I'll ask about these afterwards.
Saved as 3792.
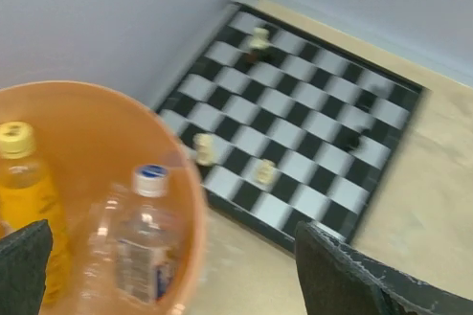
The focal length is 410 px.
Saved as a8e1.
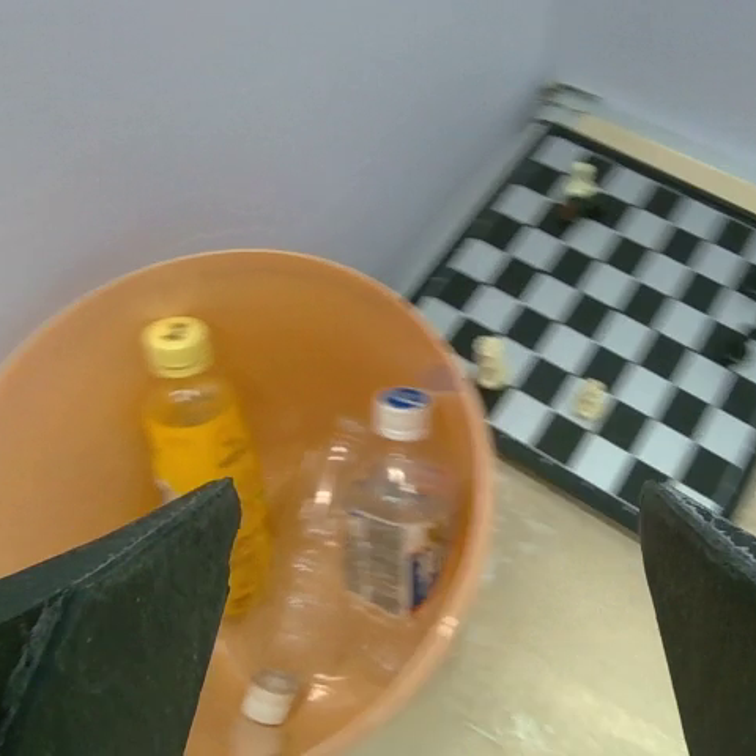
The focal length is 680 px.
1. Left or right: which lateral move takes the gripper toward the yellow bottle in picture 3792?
left
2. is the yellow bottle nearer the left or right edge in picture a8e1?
left
